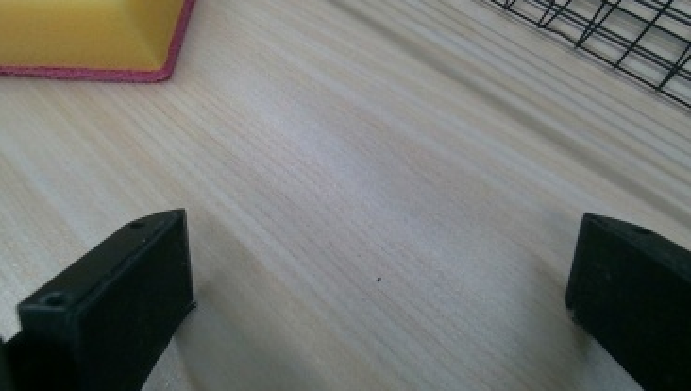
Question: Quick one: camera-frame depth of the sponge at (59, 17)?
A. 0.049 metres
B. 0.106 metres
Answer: B

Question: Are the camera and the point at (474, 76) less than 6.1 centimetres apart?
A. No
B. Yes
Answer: A

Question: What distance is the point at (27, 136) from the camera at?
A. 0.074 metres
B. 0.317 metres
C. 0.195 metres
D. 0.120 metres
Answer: D

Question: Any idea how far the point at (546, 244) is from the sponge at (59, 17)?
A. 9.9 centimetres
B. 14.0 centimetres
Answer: B

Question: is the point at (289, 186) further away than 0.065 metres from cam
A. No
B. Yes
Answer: B

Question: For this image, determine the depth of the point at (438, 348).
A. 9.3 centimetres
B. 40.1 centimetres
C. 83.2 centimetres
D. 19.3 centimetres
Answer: A

